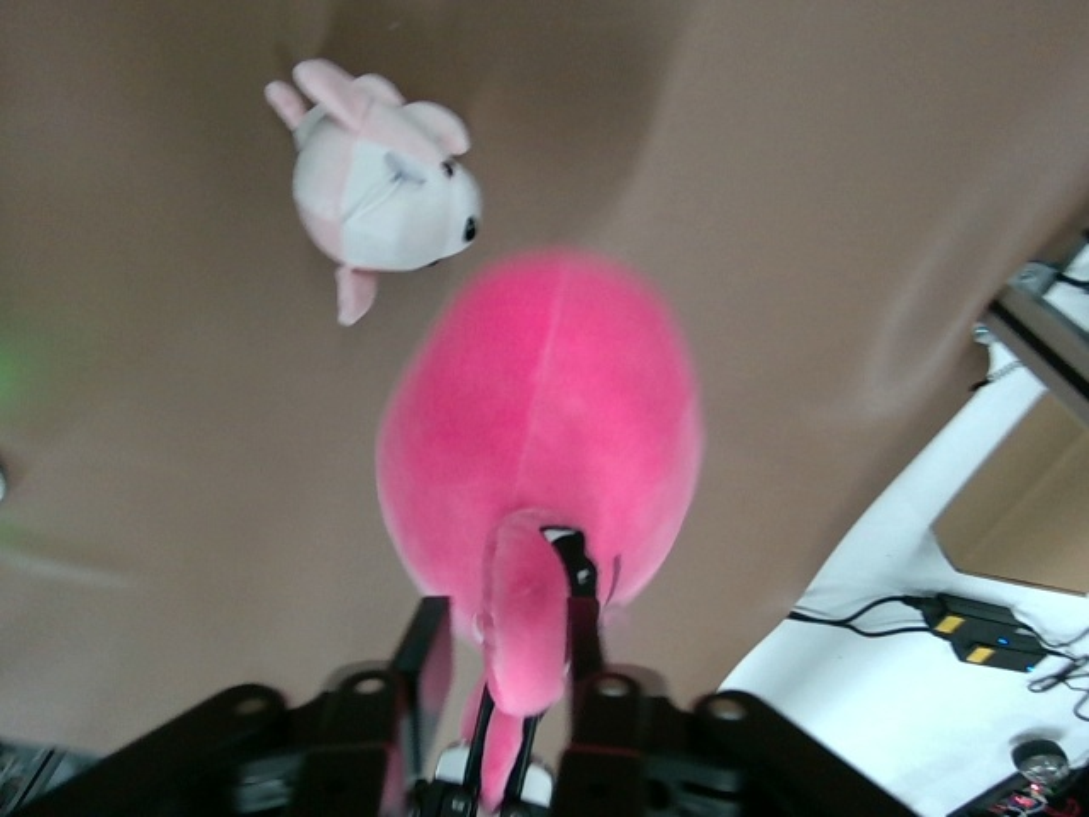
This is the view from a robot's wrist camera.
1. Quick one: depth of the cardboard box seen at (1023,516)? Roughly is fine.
67 centimeters
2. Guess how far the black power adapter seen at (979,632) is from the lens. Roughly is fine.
84 centimeters
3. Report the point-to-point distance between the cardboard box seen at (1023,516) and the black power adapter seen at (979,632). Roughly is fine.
25 centimeters
